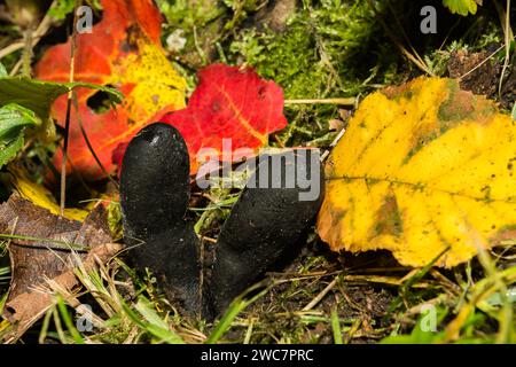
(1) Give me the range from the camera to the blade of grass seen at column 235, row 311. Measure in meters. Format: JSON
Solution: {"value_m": 0.24}
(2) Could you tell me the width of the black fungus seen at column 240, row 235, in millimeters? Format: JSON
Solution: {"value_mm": 50}
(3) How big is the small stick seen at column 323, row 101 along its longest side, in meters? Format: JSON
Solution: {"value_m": 0.02}
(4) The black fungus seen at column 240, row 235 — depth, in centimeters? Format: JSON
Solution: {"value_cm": 26}
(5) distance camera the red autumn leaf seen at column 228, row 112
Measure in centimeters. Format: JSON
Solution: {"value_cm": 30}
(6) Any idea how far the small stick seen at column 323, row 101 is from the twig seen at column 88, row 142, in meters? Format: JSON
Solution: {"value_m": 0.08}
